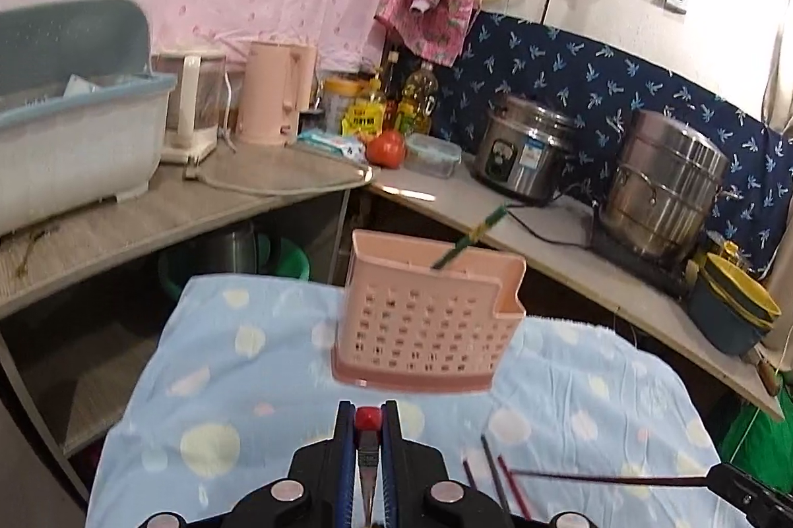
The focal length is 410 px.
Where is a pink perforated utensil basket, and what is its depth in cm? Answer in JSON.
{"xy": [416, 326], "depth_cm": 38.6}
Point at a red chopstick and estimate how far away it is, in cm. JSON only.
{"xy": [500, 460], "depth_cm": 36.7}
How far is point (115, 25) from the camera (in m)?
0.444
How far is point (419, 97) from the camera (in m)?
1.071
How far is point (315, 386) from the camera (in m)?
0.410
